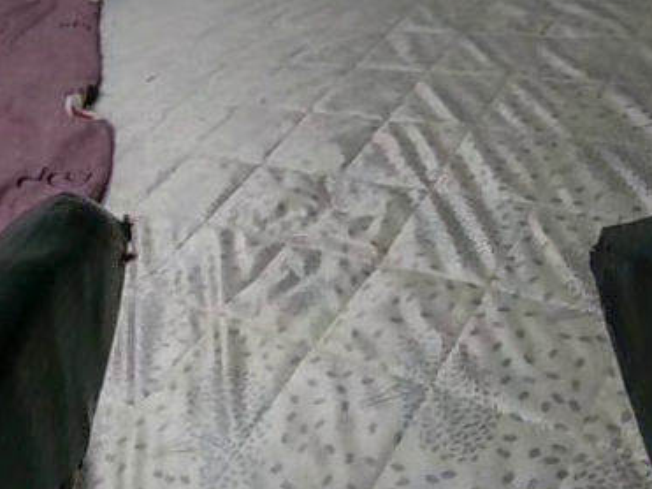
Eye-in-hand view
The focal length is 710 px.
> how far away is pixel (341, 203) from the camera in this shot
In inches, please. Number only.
25.8
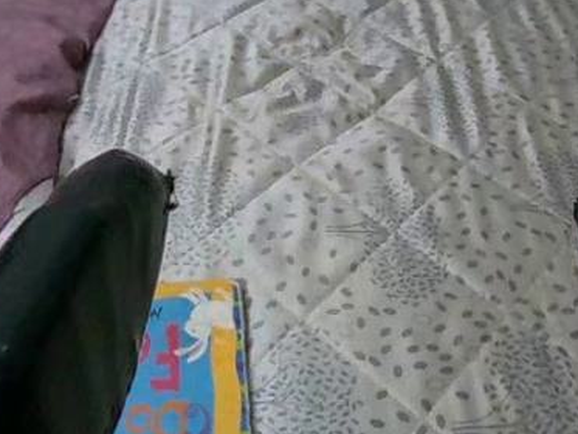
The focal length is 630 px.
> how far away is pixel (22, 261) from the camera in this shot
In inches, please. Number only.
2.7
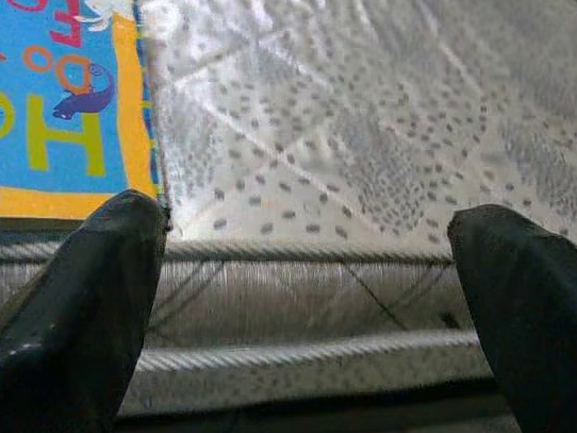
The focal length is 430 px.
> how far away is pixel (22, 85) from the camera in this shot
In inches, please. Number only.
8.6
